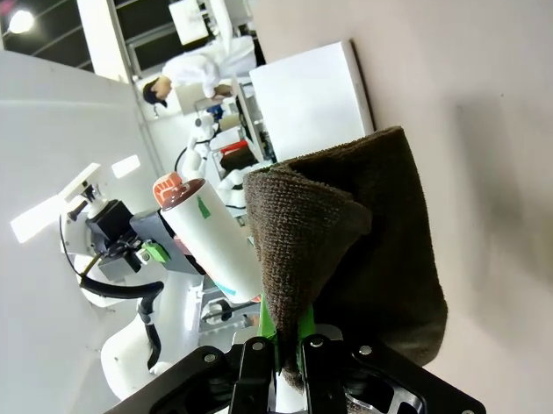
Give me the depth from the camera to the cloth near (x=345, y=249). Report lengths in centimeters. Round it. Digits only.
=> 13
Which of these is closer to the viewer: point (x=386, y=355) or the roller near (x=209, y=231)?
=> point (x=386, y=355)
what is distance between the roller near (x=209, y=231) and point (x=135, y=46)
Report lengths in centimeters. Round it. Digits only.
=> 611
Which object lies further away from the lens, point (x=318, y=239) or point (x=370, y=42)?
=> point (x=370, y=42)
